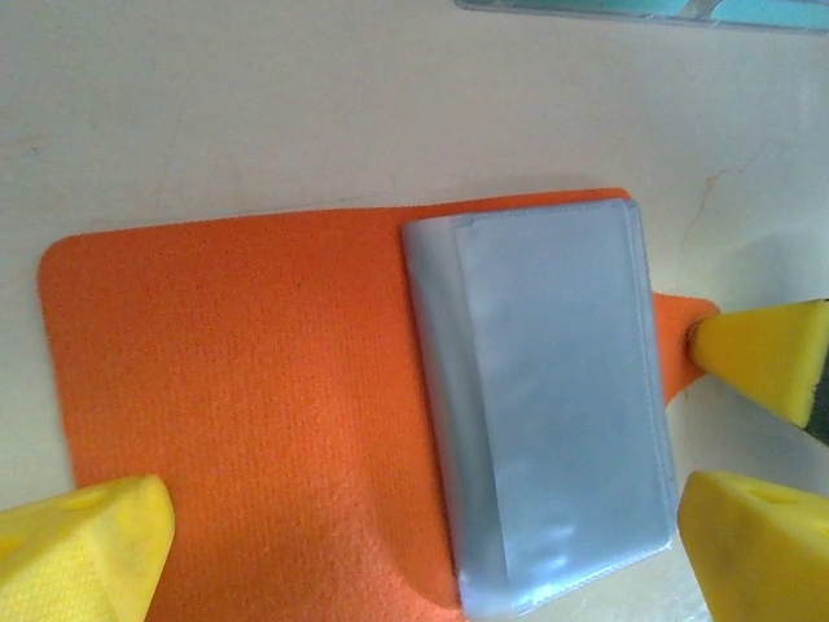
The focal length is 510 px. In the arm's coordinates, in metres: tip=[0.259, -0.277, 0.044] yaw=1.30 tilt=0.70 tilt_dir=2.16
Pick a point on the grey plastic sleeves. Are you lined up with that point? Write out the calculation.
Grey plastic sleeves: pixel (551, 415)
Spot straight below the gripper: (367, 468)
Error right in the picture ≈ 0.045 m
Error up in the picture ≈ 0.010 m
Picture right, in the arm's axes = (cos(yaw), sin(yaw)) = (cos(1.30), sin(1.30)) = (0.267, 0.964)
Picture up, in the arm's axes = (-sin(yaw), cos(yaw)) = (-0.964, 0.267)
Move = error right × picture right + error up × picture up = 0.045 × (0.267, 0.964) + 0.010 × (-0.964, 0.267) = (0.002, 0.046) m
Target = tip + move = (0.259, -0.277) + (0.002, 0.046) = (0.261, -0.231) m
Length of the move = √(0.002² + 0.046²) = 0.046 m
Lined up (within 0.02 m)? 0.046 ≥ 0.02, so no
